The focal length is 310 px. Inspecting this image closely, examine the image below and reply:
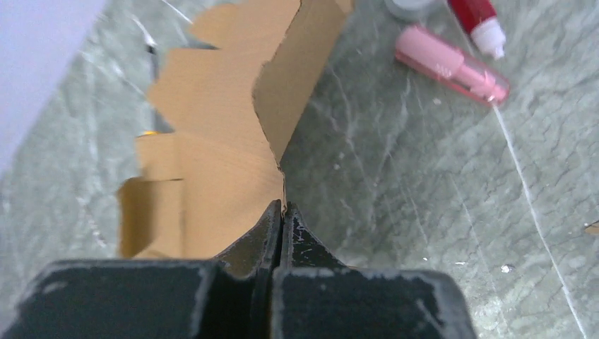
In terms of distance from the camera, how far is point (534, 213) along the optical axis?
20.8 centimetres

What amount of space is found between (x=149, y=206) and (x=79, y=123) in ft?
0.641

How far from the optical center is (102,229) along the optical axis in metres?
0.383

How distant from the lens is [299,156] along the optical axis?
0.276 meters

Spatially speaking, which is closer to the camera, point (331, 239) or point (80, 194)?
point (331, 239)

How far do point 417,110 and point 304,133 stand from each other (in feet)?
0.315

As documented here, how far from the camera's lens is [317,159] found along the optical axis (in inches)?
10.60

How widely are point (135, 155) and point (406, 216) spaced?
12.04 inches

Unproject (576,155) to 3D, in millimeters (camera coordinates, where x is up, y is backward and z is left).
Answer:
(11, -199, -183)

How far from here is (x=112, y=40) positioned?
368 millimetres

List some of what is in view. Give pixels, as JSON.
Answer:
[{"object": "paper box", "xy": [211, 176]}]

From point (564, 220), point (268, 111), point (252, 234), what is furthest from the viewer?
point (564, 220)

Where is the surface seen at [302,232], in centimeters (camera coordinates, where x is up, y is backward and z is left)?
(-2.0, -10.2, -0.1)

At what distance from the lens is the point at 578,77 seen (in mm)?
198

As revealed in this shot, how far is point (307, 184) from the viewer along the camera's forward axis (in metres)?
0.273

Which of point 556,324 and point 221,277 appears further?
point 556,324

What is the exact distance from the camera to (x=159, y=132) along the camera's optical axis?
33.8cm

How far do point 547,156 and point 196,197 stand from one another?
25.8 centimetres
